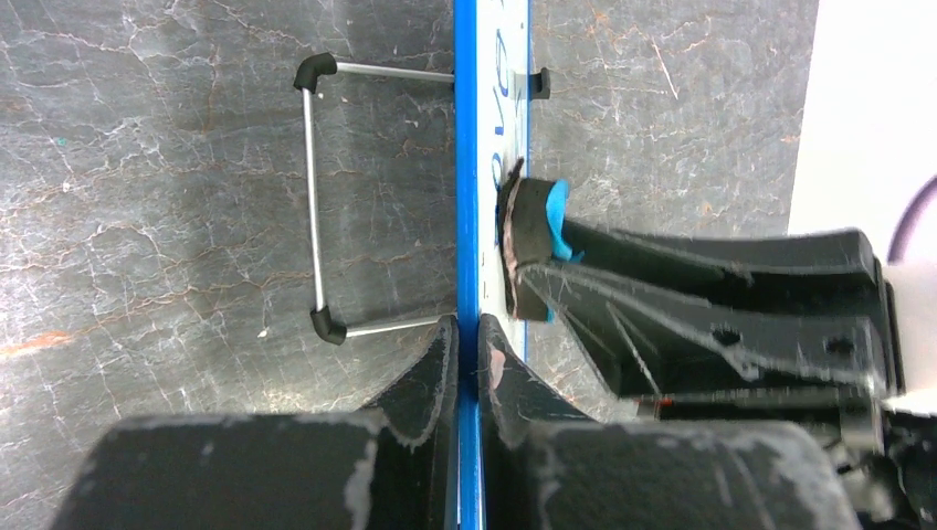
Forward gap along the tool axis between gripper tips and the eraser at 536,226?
0.045 metres
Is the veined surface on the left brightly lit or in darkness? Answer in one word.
Bright
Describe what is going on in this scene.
A gripper at the bottom of the view holds the edge of a white board with a blue border, above a dark, veined surface. A second black gripper on the right holds a dark and blue object against the face of the board. A thin metal frame with black corner pieces sticks out on the other side of the board.
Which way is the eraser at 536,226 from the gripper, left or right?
Right
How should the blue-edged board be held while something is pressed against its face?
Grip its edge firmly and keep it steady.
